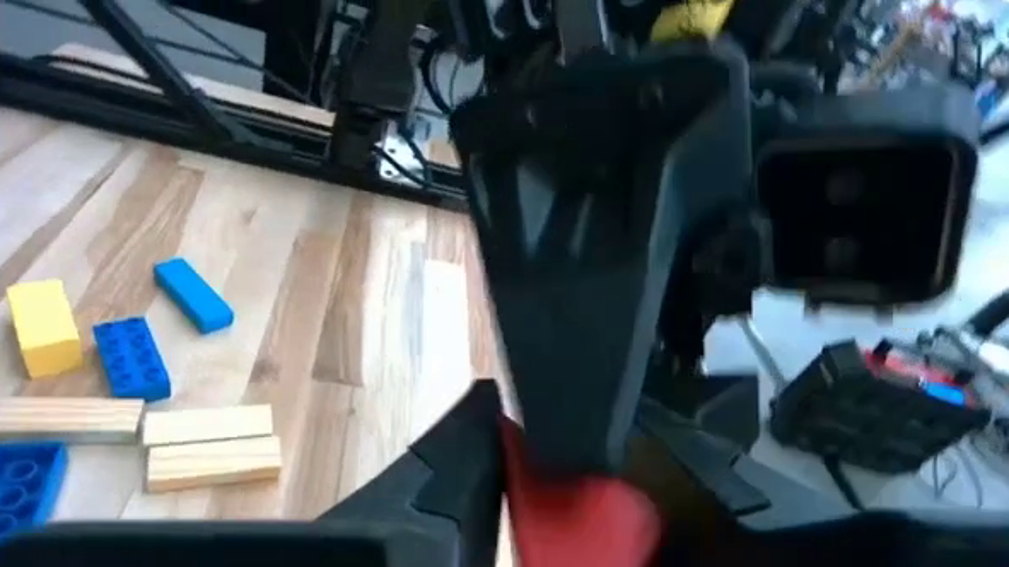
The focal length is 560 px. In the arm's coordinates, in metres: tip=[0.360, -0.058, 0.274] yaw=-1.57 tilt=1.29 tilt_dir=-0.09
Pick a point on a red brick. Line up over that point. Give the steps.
Red brick: at (586, 523)
Going straight down, the gripper lands at: (557, 404)
Offset right in the picture ≈ 0.000 m
Offset up in the picture ≈ -0.029 m
Picture right, in the arm's axes = (cos(yaw), sin(yaw)) = (cos(-1.57), sin(-1.57)) = (0.001, -1.000)
Picture up, in the arm's axes = (-sin(yaw), cos(yaw)) = (1.000, 0.001)
Move = offset right · picture right + offset up · picture up = 0.000 · (0.001, -1.000) + (-0.029) · (1.000, 0.001) = (-0.029, 0.000) m
Target = tip + move = (0.360, -0.058) + (-0.029, 0.000) = (0.331, -0.058) m
Length of the move = √((-0.029)² + 0.000²) = 0.029 m
Already lined up (within 0.02 m)? 0.029 ≥ 0.02, so no
